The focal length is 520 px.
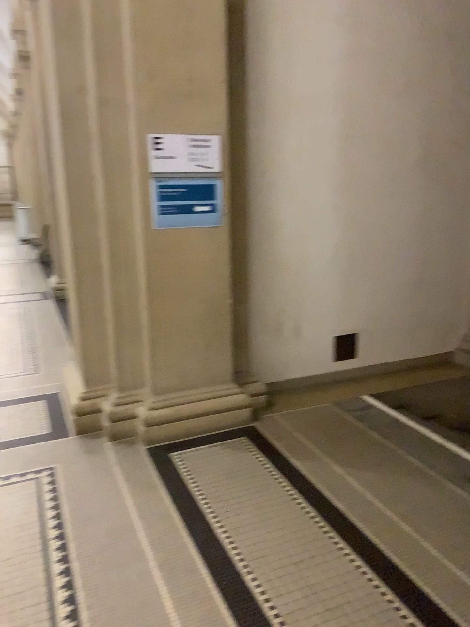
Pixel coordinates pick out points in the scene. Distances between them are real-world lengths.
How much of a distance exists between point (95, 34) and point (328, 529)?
9.31ft

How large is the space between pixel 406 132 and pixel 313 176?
2.82 feet

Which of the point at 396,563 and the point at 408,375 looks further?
the point at 408,375

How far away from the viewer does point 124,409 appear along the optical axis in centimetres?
328

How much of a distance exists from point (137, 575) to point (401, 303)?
296 centimetres

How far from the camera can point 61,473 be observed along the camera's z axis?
288 cm

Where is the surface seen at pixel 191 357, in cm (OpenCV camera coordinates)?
(-28, 29, 328)

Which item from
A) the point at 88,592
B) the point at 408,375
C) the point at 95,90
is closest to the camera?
the point at 88,592

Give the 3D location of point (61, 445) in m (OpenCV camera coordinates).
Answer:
(-1.07, 0.82, 3.19)

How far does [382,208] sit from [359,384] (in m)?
1.38

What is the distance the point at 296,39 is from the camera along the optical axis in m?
3.39

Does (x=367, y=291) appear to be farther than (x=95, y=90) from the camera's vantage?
Yes

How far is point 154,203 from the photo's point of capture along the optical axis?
297cm

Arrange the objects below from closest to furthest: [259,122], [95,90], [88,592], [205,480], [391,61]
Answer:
1. [88,592]
2. [205,480]
3. [95,90]
4. [259,122]
5. [391,61]

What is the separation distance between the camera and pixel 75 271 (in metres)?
3.25

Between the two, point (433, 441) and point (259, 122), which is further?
point (259, 122)

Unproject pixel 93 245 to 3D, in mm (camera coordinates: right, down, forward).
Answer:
(-881, -411, 3207)

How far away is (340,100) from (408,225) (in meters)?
1.11

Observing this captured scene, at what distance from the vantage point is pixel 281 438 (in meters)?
3.22

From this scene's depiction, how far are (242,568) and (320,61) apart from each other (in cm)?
310

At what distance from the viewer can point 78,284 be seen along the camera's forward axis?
10.7ft

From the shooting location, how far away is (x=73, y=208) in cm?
316

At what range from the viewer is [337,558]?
2182 mm
